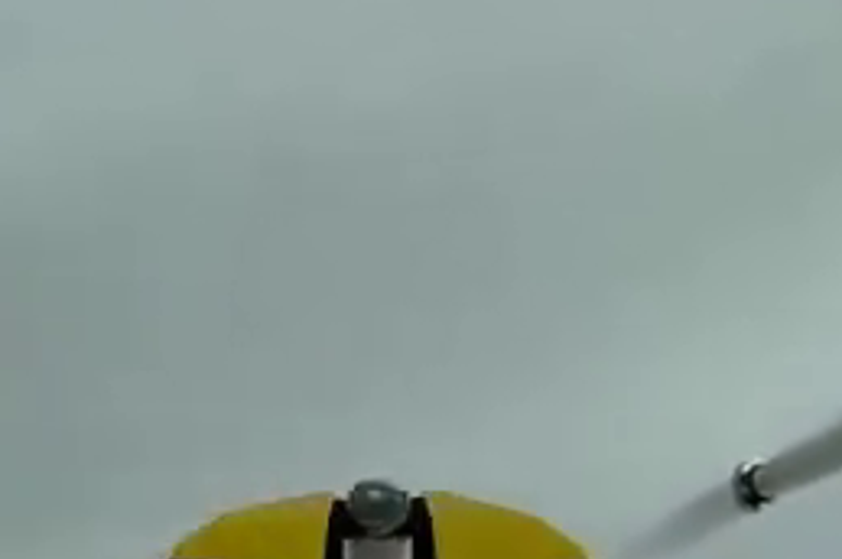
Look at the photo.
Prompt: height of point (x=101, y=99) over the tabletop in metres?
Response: Roughly 0.000 m

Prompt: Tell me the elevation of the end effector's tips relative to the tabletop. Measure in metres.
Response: Roughly 0.053 m

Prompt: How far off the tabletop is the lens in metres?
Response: Roughly 0.180 m

